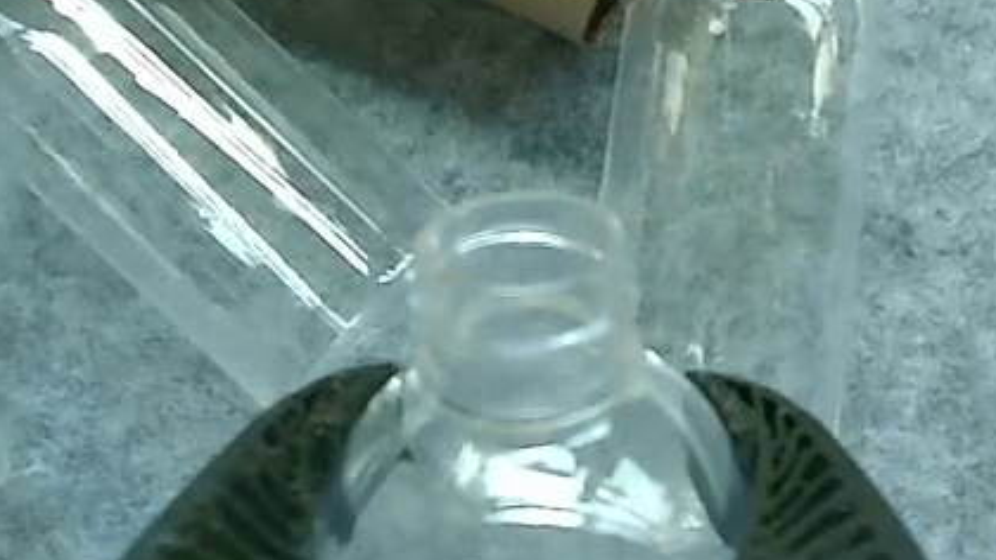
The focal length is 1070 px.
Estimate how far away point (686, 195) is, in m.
0.193
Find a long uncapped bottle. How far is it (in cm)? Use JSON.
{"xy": [133, 98], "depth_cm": 18.8}
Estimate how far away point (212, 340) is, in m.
0.185
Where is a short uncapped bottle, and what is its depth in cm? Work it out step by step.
Position in the image: (736, 122)
Endpoints: (612, 104), (862, 130)
Span in pixels = sqrt((862 - 612)^2 + (130 - 104)^2) = 251 px
Real span ≈ 4.6 cm
Distance = focal length * real span / span in pixels = 1070 * 4.6 / 251 = 19.6 cm
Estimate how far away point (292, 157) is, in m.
0.189
